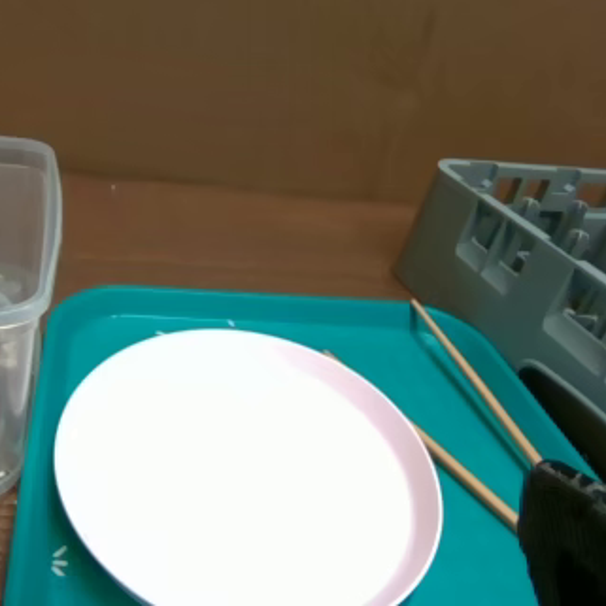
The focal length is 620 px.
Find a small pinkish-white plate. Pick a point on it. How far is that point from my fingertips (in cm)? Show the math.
Where the fingertips would meet: pixel (225, 485), depth: about 9.5 cm
Small pinkish-white plate: pixel (248, 480), depth: about 30.2 cm
Ahead = object depth - fingertip depth = 30.2 - 9.5 = 20.7 cm
Right of the fingertips: about 0.9 cm
Down from the fingertips: about 7.1 cm
Total distance = sqrt(ahead^2 + right^2 + down^2) = sqrt(20.7^2 + 0.9^2 + 7.1^2) = 21.9 cm
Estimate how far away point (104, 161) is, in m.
0.598
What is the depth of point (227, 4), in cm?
54.0
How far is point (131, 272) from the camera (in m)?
0.459
